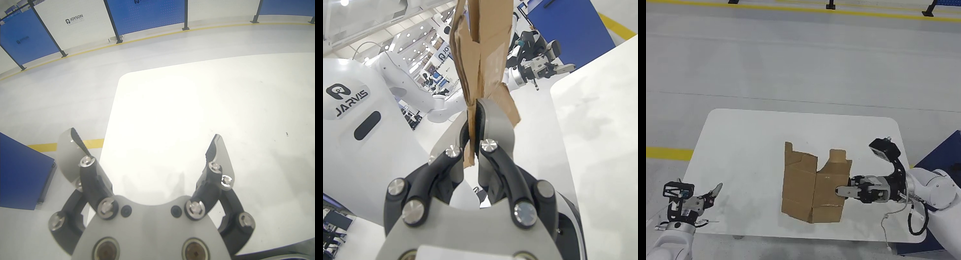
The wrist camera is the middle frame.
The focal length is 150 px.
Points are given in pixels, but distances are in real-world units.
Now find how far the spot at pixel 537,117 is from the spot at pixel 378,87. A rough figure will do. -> 68 inches
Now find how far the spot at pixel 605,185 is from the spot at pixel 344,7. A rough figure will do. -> 240 inches
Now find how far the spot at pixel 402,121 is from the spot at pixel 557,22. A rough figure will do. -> 57 inches
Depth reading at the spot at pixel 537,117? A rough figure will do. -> 70 inches
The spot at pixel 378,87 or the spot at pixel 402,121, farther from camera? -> the spot at pixel 402,121
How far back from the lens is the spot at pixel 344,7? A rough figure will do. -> 130 inches
